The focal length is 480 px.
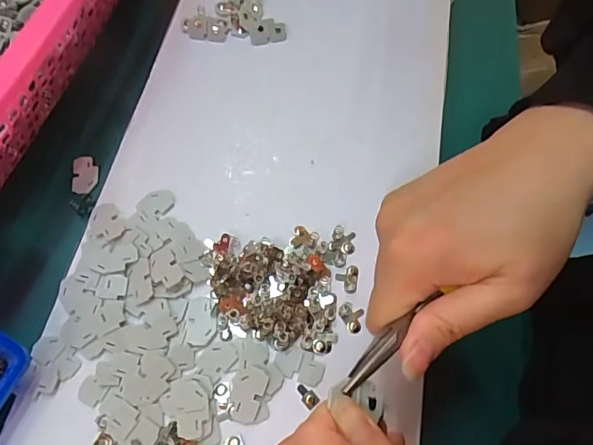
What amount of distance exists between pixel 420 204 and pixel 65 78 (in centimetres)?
26.3

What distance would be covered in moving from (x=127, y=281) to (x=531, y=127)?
22.2 cm

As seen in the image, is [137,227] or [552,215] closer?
[552,215]

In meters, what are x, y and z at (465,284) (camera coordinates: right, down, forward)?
(0.072, 0.027, 0.205)

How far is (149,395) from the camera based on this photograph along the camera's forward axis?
0.24 m

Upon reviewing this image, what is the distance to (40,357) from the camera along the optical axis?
0.823 ft

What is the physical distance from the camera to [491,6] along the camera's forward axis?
3.703 ft

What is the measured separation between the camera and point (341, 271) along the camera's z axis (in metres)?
0.28

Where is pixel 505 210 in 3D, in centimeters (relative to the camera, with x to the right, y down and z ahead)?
(8.6, -0.5, 19.6)

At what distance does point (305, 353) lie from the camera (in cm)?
25.9

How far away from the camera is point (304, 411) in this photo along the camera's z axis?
24.9 cm

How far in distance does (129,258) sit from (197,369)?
7.4 centimetres

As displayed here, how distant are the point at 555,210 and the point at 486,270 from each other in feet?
0.12

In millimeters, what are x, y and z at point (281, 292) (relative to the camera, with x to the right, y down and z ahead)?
(-9, 40, 271)

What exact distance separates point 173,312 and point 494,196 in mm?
174

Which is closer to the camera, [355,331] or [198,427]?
[198,427]

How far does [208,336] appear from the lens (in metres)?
0.26

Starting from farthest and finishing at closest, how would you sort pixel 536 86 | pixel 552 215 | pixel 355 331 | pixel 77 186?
pixel 536 86, pixel 77 186, pixel 355 331, pixel 552 215

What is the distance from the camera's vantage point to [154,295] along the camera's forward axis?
26.4cm

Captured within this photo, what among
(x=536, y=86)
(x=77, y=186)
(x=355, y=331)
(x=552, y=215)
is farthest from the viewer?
(x=536, y=86)

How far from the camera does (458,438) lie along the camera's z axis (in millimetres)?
273
